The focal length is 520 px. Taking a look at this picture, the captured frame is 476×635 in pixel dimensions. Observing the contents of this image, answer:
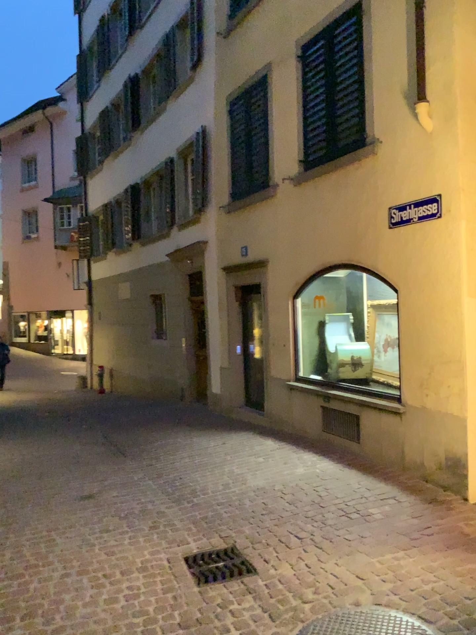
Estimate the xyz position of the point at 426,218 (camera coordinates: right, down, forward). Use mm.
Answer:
(1677, -816, 4648)

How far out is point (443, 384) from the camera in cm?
459

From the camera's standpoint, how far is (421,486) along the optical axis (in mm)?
4637

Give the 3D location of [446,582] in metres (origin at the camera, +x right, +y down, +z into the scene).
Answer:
(1.18, 1.54, 2.96)

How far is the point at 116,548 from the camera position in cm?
368

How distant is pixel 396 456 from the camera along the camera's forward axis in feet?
16.2

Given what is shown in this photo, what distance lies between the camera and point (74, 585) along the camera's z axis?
3.16m

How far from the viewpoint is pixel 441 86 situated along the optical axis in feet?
14.8

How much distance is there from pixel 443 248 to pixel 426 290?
396 millimetres

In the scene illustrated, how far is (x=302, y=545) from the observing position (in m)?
3.56

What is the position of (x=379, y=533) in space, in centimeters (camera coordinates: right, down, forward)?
(100, 157, 369)

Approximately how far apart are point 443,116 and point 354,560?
361 cm

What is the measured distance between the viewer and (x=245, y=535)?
3812 mm

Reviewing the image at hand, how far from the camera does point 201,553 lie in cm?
357
